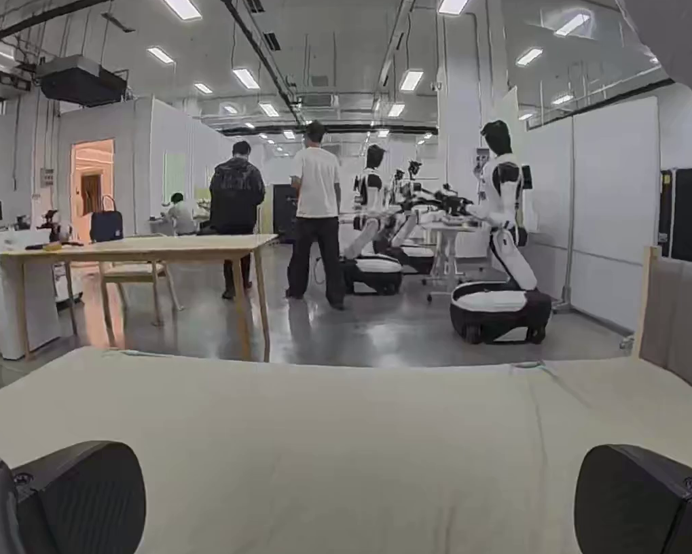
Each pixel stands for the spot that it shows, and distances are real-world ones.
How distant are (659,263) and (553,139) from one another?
2.749 metres

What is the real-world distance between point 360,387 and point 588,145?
2.965 meters

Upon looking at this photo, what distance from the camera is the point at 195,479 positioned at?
2.004 feet

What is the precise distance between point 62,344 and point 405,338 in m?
2.570

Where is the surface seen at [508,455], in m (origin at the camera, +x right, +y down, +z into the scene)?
(0.321, 0.358, 0.673)

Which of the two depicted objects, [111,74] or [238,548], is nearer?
[238,548]

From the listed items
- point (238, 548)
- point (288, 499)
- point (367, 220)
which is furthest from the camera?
point (367, 220)

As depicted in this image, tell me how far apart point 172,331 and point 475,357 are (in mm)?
2272

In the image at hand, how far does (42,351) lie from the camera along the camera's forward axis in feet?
7.124

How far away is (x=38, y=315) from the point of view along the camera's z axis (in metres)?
2.143

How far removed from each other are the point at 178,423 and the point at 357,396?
1.470 ft

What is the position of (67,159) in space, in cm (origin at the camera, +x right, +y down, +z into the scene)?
(-554.0, -226.1, 613.2)

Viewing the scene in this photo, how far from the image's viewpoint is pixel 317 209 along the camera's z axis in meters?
3.519

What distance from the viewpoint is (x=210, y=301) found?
153.05 inches

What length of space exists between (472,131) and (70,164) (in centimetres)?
743.9

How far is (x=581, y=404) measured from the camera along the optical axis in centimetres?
82.2

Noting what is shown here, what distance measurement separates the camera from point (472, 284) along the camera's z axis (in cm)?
276.4

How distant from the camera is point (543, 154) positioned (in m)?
3.375

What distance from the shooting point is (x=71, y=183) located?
6223 millimetres

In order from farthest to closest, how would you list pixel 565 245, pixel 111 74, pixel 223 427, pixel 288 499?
1. pixel 111 74
2. pixel 565 245
3. pixel 223 427
4. pixel 288 499

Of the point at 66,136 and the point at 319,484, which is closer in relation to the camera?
the point at 319,484

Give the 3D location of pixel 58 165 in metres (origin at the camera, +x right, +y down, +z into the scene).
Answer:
(-5.789, -2.166, 6.149)
